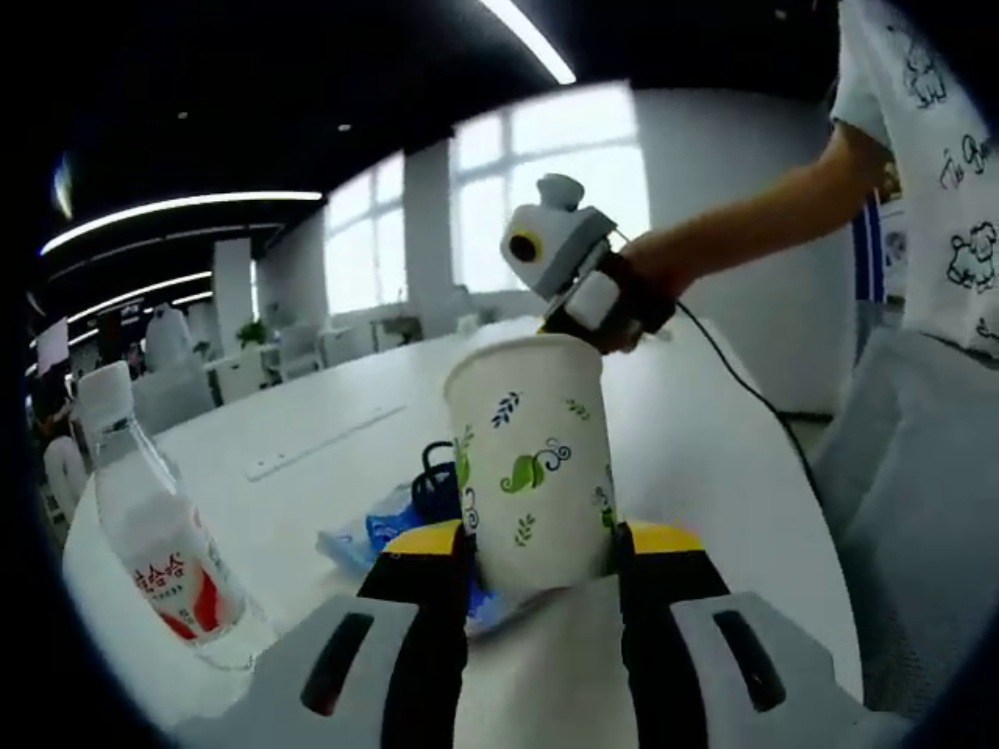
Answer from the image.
the paper cup seen at (528,461) width: 5.2 cm
greater camera distance (the white desk seen at (711,453), the paper cup seen at (528,461)): The white desk
